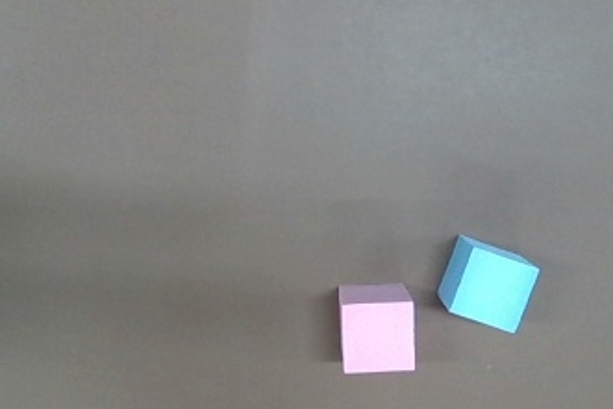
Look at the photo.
What's the length of the vector from the pink block located at (375, 311) to the light blue block located at (489, 280)? No need to be exact. Spell it out. One hundred millimetres
The light blue block located at (489, 280) is how far from the camera? No need to be exact. Spell it out. Six hundred three millimetres
From this photo, how wide is the pink block located at (375, 311)? No need to be exact. Spell it out. Sixty millimetres
the light blue block located at (489, 280) how wide
No need to be exact. Spell it out. Seventy-two millimetres
